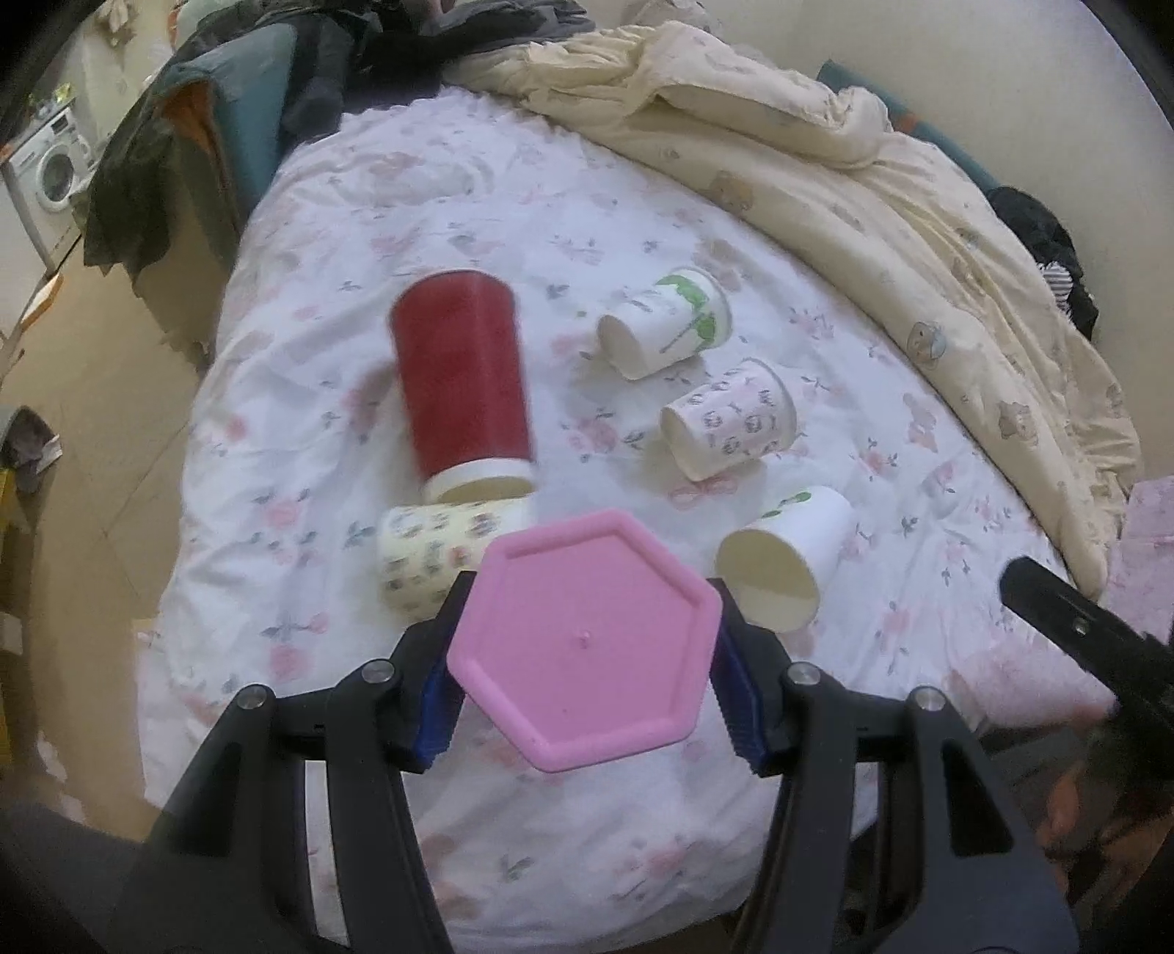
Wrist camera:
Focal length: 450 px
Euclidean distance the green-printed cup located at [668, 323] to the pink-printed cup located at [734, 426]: 0.08 m
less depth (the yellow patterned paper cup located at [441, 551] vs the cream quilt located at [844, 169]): The yellow patterned paper cup
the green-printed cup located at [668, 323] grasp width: 0.06 m
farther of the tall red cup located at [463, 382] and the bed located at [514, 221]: The bed
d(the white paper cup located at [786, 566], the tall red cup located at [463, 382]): 0.19 m
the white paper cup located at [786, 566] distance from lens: 0.22 m
